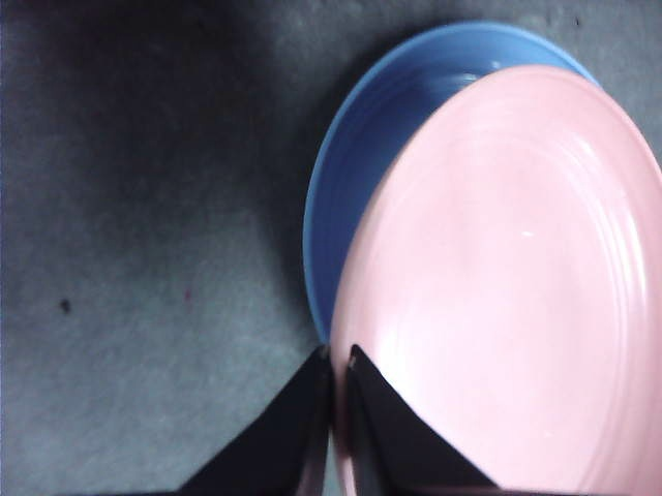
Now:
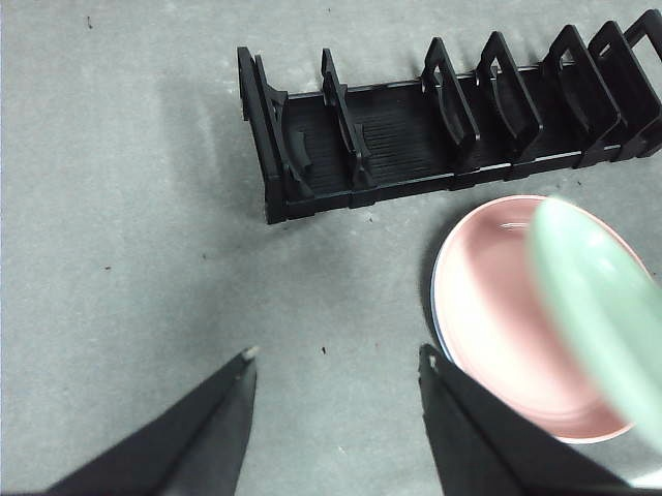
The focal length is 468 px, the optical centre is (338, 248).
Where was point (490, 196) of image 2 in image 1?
[441, 15]
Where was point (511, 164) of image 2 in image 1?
out of view
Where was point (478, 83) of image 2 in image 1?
out of view
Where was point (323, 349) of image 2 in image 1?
[66, 302]
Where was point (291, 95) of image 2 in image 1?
out of view
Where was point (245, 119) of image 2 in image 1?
out of view
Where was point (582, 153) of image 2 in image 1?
out of view
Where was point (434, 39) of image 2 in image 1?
out of view
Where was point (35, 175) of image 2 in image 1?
out of view
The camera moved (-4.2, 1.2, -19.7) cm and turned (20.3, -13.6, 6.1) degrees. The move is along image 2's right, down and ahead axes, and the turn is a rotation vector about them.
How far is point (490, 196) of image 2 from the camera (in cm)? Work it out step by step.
In image 1: (441, 15)
Lens distortion: small
Without the rotation = (441, 15) rotated by (-20.3, 13.6, -6.1) degrees = (531, 174)
Shift in x = 531 - 490 = 41 px
Pixels from centre = 531 - 338 = 193 px
Depth = (focal length * move right - pixels from centre * move ahead) / shift = (468 * (-4.2) - 193 * (-19.7)) / 41 = (-1965.6 - (-3802.1)) / 41 = 1836.5 / 41 = 44.8 cm
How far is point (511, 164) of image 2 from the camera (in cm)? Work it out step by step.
In image 1: out of view, so can't triangulate
Estimated depth ~ 43.2 cm
